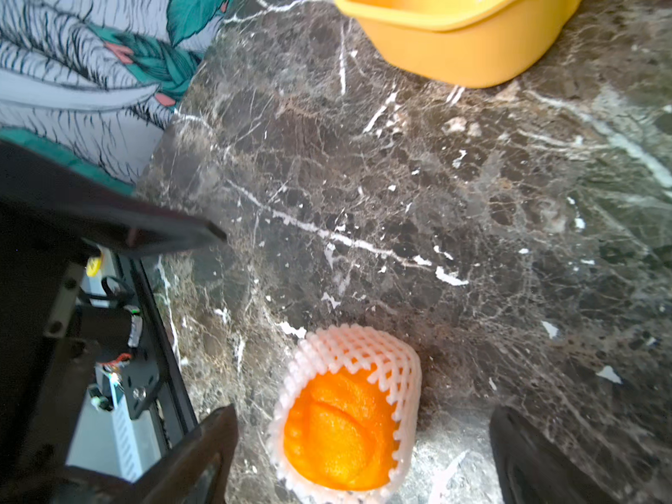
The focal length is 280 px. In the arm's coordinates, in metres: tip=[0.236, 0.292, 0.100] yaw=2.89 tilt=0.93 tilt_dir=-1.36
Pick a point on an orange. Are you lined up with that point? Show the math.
Orange: pixel (340, 445)
Where the gripper would land if lowered vertically: (425, 401)
Gap right in the image ~ -0.027 m
Gap up in the image ~ -0.014 m
Image right, in the arm's axes = (cos(yaw), sin(yaw)) = (cos(2.89), sin(2.89)) = (-0.969, 0.249)
Image up, in the arm's axes = (-sin(yaw), cos(yaw)) = (-0.249, -0.969)
Move = gap right * image right + gap up * image up = -0.027 * (-0.969, 0.249) + (-0.014) * (-0.249, -0.969) = (0.030, 0.007) m
Goal = tip + move = (0.236, 0.292) + (0.030, 0.007) = (0.266, 0.299) m
Distance to move = sqrt(0.030**2 + 0.007**2) = 0.031 m
Lined up (within 0.02 m)? 0.031 >= 0.02, so no
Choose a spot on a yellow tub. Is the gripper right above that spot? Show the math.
Yellow tub: pixel (466, 43)
Where the gripper would land if lowered vertically: (425, 401)
Gap right in the image ~ 0.046 m
Gap up in the image ~ 0.173 m
Image right, in the arm's axes = (cos(yaw), sin(yaw)) = (cos(2.89), sin(2.89)) = (-0.969, 0.249)
Image up, in the arm's axes = (-sin(yaw), cos(yaw)) = (-0.249, -0.969)
Move = gap right * image right + gap up * image up = 0.046 * (-0.969, 0.249) + 0.173 * (-0.249, -0.969) = (-0.088, -0.156) m
Goal = tip + move = (0.236, 0.292) + (-0.088, -0.156) = (0.148, 0.136) m
Distance to move = sqrt((-0.088)**2 + (-0.156)**2) = 0.179 m
Lined up (within 0.02 m)? 0.179 >= 0.02, so no
